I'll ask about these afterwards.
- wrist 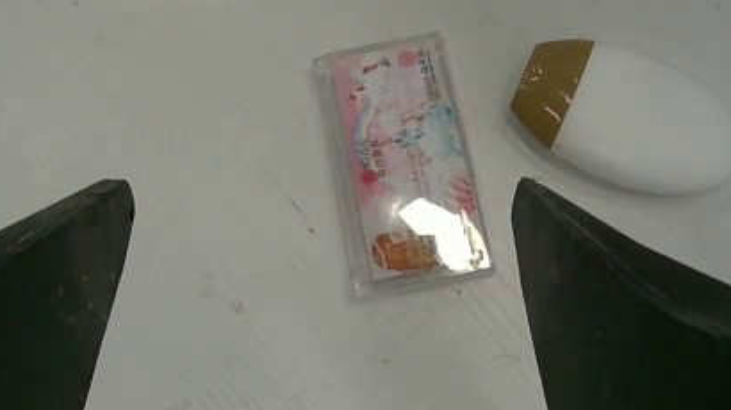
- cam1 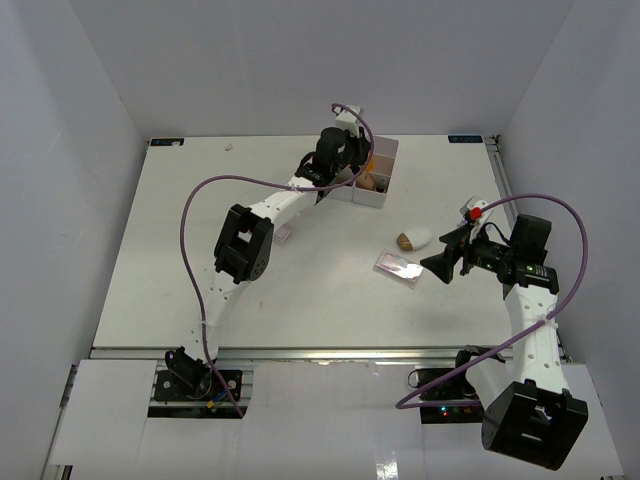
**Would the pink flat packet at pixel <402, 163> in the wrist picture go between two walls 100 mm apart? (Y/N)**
Y

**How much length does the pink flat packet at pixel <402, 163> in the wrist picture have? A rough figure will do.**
115 mm

